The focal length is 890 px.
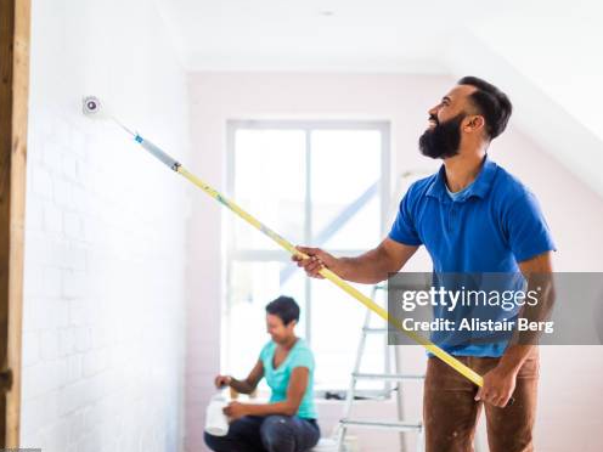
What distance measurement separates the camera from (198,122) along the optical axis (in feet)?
18.0

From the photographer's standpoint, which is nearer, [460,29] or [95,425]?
[95,425]

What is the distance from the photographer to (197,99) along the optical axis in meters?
5.53

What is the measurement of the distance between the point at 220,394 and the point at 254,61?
203cm

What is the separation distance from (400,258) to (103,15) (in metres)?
1.33

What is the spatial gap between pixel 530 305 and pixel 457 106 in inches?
27.9

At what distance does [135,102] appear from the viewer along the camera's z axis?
144 inches

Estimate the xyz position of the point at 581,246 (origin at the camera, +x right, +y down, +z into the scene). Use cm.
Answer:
(172, 12, 540)

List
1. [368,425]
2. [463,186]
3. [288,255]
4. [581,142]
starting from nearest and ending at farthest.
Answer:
[463,186] → [368,425] → [581,142] → [288,255]

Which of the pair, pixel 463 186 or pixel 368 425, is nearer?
pixel 463 186

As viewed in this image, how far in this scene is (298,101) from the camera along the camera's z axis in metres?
5.53

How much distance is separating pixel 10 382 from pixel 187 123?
353 centimetres

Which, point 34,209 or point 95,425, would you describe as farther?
point 95,425

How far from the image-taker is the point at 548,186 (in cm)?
544

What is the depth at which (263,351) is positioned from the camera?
461cm

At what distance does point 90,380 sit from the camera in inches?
115

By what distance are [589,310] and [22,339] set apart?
13.3ft

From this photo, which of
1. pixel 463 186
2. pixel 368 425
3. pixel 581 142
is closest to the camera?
pixel 463 186

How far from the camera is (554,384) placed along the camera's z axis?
5377 millimetres

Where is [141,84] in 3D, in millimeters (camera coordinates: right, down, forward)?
(-689, -611, 3834)

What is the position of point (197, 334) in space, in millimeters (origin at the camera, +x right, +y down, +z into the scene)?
(-637, 667, 5441)

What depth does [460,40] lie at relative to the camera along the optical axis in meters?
4.88

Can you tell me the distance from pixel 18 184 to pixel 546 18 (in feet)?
10.3
